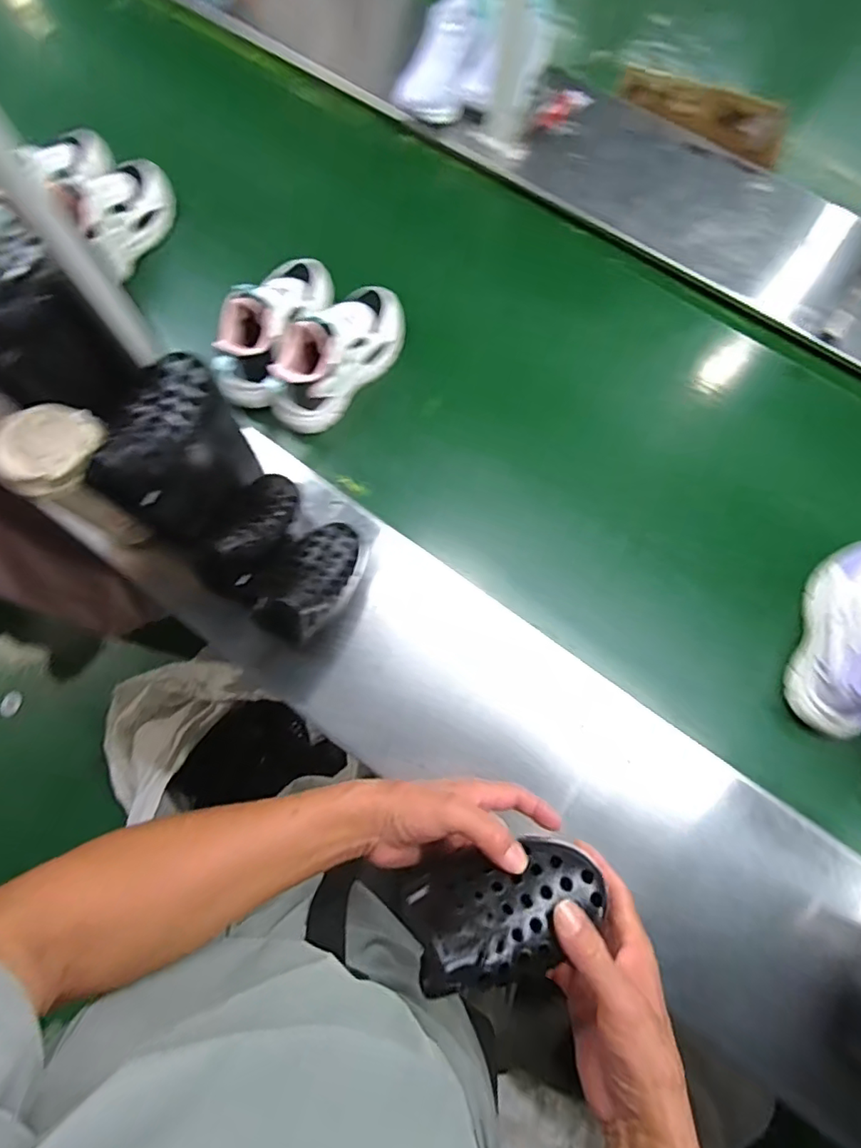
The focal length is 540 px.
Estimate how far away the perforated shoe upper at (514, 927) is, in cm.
36.8
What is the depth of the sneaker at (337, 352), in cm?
71.2
